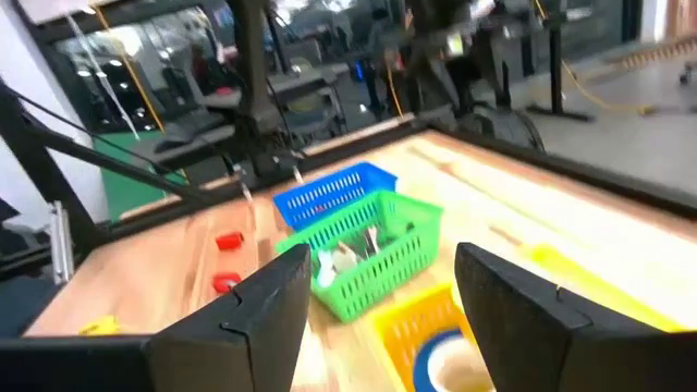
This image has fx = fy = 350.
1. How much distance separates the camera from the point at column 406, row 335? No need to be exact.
~258 mm
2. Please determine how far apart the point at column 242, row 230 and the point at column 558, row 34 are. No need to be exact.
~3184 mm
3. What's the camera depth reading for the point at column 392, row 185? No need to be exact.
~459 mm
